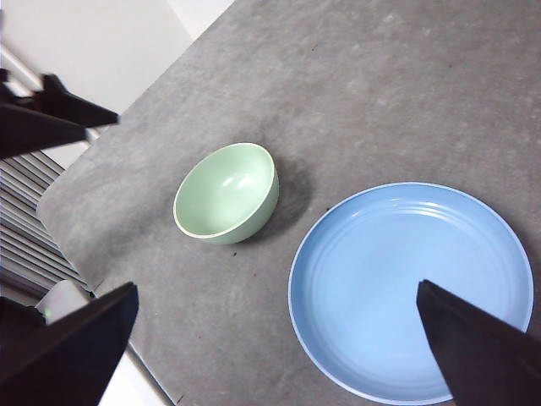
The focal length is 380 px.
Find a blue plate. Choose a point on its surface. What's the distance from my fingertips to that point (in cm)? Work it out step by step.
Where the fingertips would meet: pixel (280, 293), depth ≈ 12.3 cm
Blue plate: pixel (395, 236), depth ≈ 37.0 cm
Ahead = object depth − fingertip depth = 37.0 − 12.3 = 24.7 cm
Right of the fingertips ≈ 11.3 cm
Down from the fingertips ≈ 0.4 cm
Total distance = √(ahead² + right² + down²) = √(24.7² + 11.3² + 0.4²) = 27.2 cm
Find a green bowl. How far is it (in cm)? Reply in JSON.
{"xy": [226, 198], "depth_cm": 51.0}
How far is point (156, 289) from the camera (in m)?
0.470
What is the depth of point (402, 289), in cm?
34.1
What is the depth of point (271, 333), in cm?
37.3
